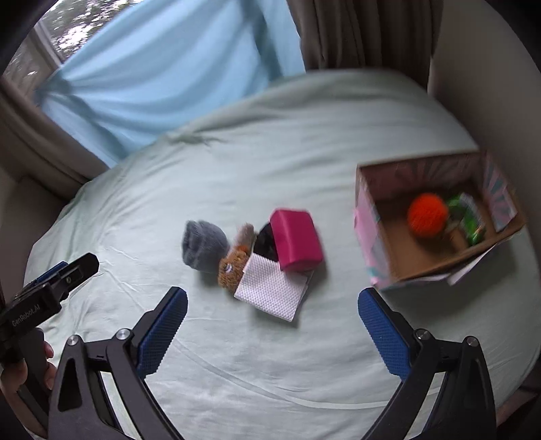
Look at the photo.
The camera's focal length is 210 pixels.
Checking: how far is the surface at (170, 377) from my camera right now (centimeters)?
29.1

Say the depth of the surface at (351, 334). I need it in centimeters.
27.1

Is the separation between the surface at (270, 363) and the camera under 20 cm? Write 1 for yes and 0 for no.
0

Quick sanity check: the surface at (294, 229) more than 20 cm out from the camera? Write 1 for yes and 0 for no.
1

How far off is the surface at (448, 223) from whoever took this picture (centimeters)?
24.4

Of the surface at (409, 302) and the surface at (264, 341), which one is farther from the camera?
surface at (264, 341)

